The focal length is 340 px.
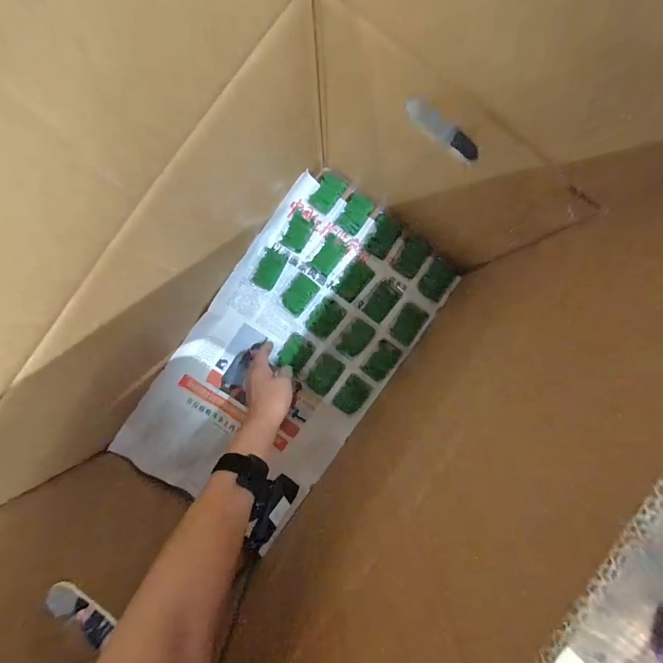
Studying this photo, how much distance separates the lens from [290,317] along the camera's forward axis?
567mm

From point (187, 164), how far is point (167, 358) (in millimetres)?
339

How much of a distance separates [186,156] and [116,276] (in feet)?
0.393

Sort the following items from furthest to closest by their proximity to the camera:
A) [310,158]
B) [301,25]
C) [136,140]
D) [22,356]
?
[310,158] → [301,25] → [22,356] → [136,140]

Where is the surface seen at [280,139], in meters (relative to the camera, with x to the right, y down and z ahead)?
(-0.059, -0.225, 0.403)

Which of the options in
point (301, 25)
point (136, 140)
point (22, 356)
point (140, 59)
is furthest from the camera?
point (301, 25)

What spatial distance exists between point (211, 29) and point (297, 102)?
159 mm

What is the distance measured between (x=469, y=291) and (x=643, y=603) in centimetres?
43.5

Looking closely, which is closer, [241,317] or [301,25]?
[301,25]

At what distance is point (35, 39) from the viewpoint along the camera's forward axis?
154mm

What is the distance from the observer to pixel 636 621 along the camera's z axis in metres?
0.403

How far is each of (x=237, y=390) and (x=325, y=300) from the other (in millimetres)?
209

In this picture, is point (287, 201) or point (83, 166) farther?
point (287, 201)

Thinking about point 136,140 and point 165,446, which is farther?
point 165,446

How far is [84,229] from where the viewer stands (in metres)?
0.245

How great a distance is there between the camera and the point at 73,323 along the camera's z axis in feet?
0.970

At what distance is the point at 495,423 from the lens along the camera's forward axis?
21.95 inches

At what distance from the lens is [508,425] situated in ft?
1.785

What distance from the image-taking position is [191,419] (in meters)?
0.552

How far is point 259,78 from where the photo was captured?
30.1 centimetres

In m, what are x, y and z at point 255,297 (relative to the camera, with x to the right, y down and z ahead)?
(-0.125, -0.056, 0.570)

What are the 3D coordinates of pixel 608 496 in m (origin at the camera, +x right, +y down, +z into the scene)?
(0.337, 0.201, 0.419)

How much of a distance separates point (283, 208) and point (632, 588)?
26.76 inches
